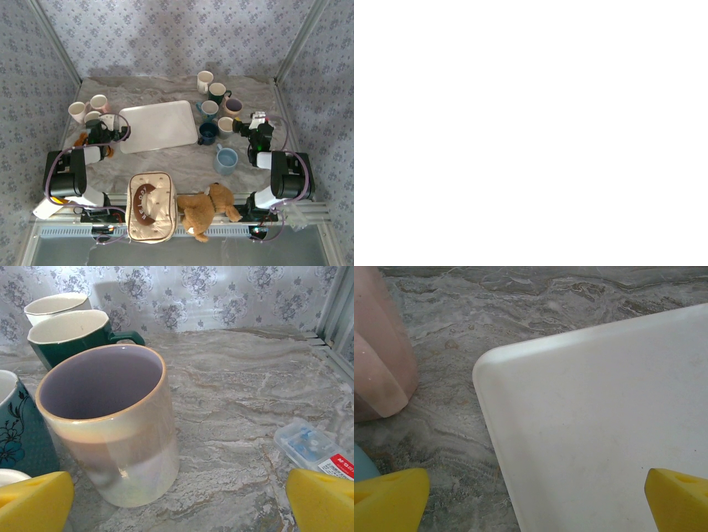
Is the separation between the white tray near (x=602, y=404) and the tool tip below 20 centimetres? (Y/N)
Y.
